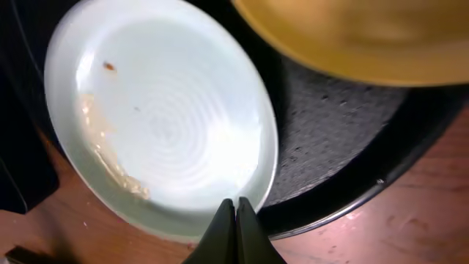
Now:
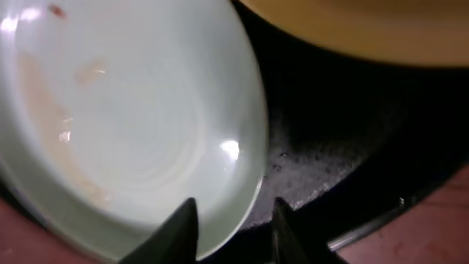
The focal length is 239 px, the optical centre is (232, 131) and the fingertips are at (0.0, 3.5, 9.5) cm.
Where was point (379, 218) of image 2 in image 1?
[368, 193]
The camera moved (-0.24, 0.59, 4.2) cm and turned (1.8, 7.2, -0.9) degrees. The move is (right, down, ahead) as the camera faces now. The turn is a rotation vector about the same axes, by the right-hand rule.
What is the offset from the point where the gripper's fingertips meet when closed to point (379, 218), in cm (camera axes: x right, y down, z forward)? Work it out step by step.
Match in image 1: (368, 193)
Lens distortion: small
Corrected for the turn = (368, 193) rotated by (-1.8, -7.2, 0.9) degrees = (331, 199)
Disparity in x = 331 − 379 = -48 px
Pixels from centre = 331 − 232 = 99 px
Depth = (focal length × move right − pixels from centre × move ahead) / disparity = (239 × (-0.24) − 99 × 4.2) / (-48) = (-57.36 − 415.8) / (-48) = -473.16 / (-48) = 9.9 cm
Right of the camera ≈ 6.2 cm
Down from the camera ≈ 3.7 cm
Offset = (right, down, depth) − fingertips = (6.2, 3.7, 9.9) − (0.0, 3.5, 9.5) = (6.2, 0.2, 0.4) cm
Between the fingers? no
